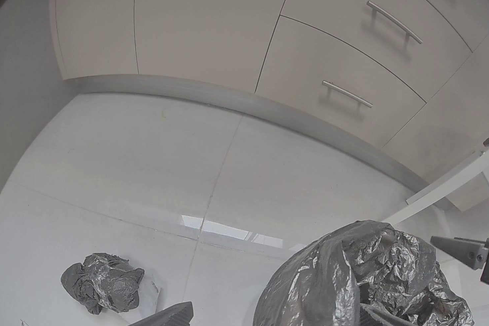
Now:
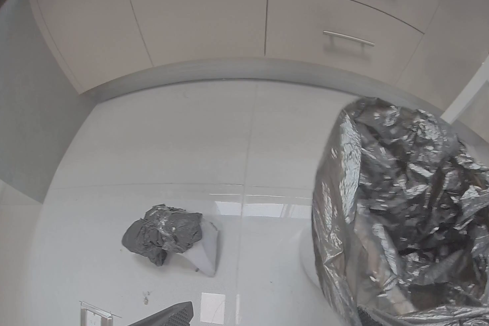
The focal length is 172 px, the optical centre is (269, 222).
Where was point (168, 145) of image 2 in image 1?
[127, 170]
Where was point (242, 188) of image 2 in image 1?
[194, 244]
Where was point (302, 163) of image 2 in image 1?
[265, 224]
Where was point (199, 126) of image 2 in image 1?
[166, 156]
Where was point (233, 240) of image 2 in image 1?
[175, 302]
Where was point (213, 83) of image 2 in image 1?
[196, 106]
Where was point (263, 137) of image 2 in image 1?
[230, 186]
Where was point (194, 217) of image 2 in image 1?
[134, 278]
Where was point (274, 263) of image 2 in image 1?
out of view
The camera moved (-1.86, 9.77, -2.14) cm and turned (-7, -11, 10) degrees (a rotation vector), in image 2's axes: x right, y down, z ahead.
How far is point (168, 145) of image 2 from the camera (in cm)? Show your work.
Same point in image 1: (127, 170)
Lens distortion: too large to triangulate
Depth by eye ≈ 40.3 cm
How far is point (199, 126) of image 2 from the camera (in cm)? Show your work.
Same point in image 1: (166, 156)
Lens distortion: too large to triangulate
Depth by eye ≈ 42.6 cm
